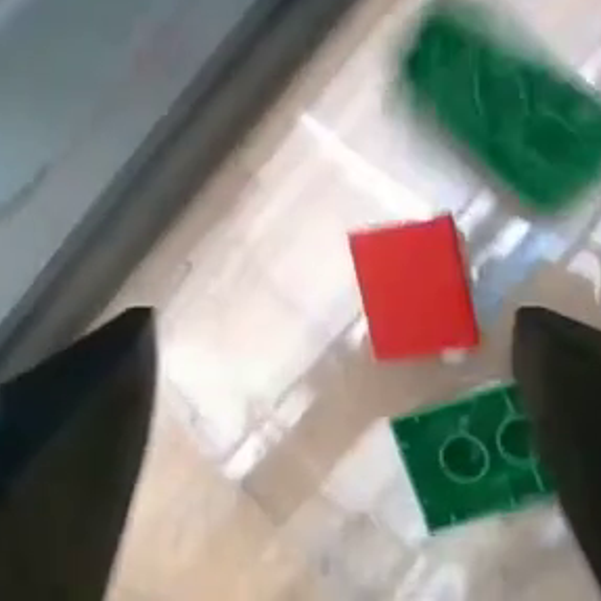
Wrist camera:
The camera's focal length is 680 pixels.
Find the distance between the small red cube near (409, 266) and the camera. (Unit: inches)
about 7.5 inches

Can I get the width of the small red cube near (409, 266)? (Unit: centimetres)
about 3.0 centimetres

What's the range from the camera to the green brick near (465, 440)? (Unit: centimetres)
about 18.0 centimetres

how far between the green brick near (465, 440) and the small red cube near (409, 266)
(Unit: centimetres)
about 4.9 centimetres

